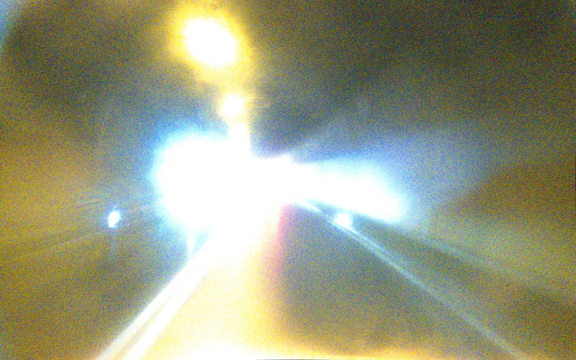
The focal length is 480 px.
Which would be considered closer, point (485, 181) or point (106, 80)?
point (485, 181)

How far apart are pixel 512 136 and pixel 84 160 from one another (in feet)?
46.9

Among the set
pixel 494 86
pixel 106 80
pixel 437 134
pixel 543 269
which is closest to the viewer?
pixel 543 269

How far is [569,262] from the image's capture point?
618 centimetres

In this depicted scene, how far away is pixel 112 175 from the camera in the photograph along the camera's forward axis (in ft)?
67.3

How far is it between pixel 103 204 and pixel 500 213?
1522 centimetres

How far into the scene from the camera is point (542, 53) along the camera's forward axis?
6813 mm

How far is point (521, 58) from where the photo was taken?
24.3 feet

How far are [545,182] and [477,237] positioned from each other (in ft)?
7.70

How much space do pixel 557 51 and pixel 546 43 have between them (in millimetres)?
324

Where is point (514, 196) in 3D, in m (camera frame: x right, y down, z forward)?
(3.59, 0.31, 7.85)

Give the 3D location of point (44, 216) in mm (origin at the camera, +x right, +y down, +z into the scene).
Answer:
(-6887, 1037, 13464)

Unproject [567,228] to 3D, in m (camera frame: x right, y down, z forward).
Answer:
(3.61, 0.65, 6.38)

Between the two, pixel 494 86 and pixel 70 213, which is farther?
pixel 70 213

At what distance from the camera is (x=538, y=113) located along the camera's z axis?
23.7ft

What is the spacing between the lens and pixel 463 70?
9.59m

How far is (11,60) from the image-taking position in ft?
37.6

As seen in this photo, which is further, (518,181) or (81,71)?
(81,71)

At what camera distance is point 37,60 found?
12.4 meters

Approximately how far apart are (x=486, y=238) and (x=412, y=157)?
465cm

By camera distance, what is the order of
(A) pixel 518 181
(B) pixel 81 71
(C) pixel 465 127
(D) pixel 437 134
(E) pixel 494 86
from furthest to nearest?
(B) pixel 81 71 → (D) pixel 437 134 → (C) pixel 465 127 → (E) pixel 494 86 → (A) pixel 518 181

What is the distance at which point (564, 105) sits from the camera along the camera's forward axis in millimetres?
6591

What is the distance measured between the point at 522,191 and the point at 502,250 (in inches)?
37.7
